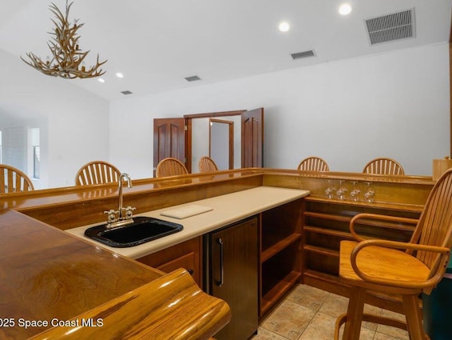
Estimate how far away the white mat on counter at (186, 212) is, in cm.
175.3
